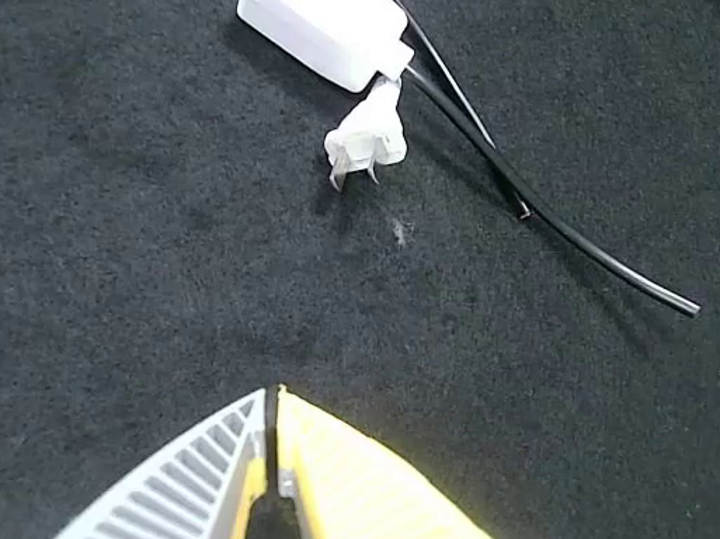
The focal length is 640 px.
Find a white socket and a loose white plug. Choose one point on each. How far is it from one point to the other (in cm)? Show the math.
White socket: pixel (322, 30), depth ≈ 19.7 cm
Loose white plug: pixel (365, 142), depth ≈ 19.2 cm
Offset across the image ≈ 3.8 cm
Depth offset = 19.7 - 19.2 = 0.5 cm
Total distance = sqrt(offset across the image^2 + depth offset^2) = sqrt(3.8^2 + 0.5^2) = 3.8 cm
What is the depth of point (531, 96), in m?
0.247
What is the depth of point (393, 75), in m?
0.206
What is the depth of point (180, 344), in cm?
16.7
